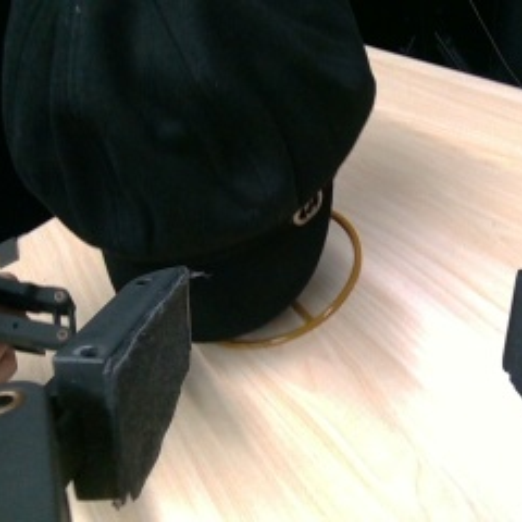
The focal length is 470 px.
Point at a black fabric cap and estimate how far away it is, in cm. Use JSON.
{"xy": [188, 103], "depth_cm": 21.7}
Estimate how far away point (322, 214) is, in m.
0.289
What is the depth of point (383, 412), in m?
0.294
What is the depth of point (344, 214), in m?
0.426
